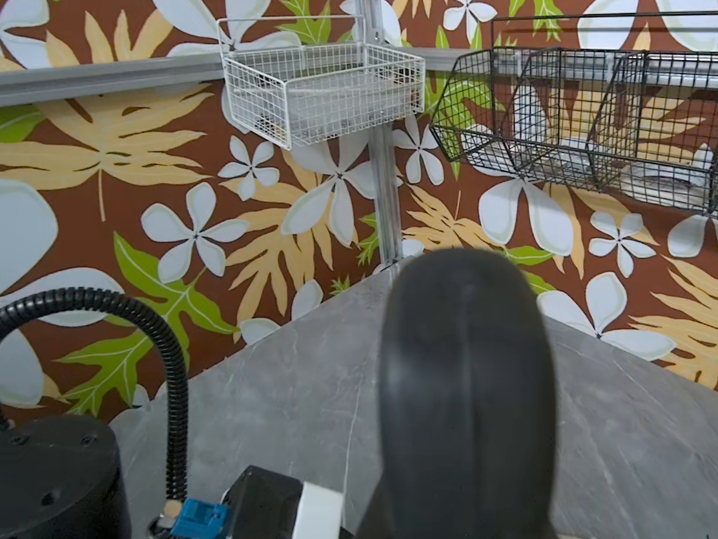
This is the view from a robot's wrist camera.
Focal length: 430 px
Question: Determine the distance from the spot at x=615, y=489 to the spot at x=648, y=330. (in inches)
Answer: 9.8 inches

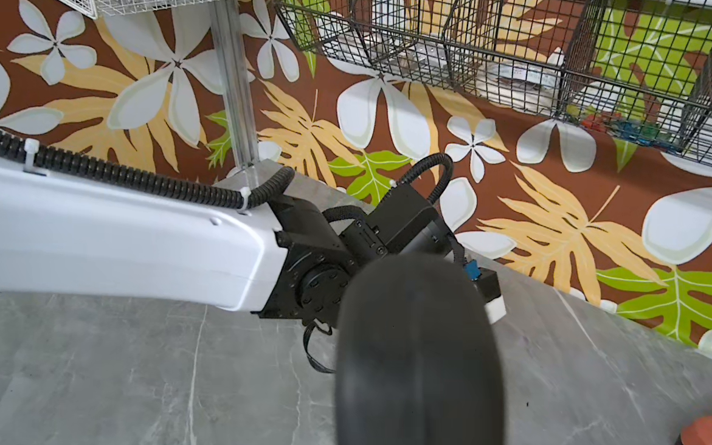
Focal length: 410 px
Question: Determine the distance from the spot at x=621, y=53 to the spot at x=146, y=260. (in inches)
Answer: 19.5 inches

